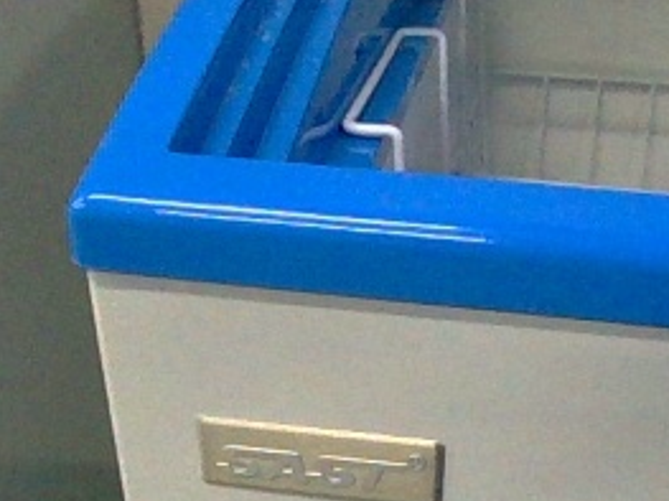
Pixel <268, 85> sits 34.1 cm from the camera.
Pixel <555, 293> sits 24.9 cm from the camera.
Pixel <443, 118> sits 51.9 cm from the camera.
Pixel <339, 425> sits 28.6 cm from the camera.
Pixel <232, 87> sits 32.9 cm from the camera.
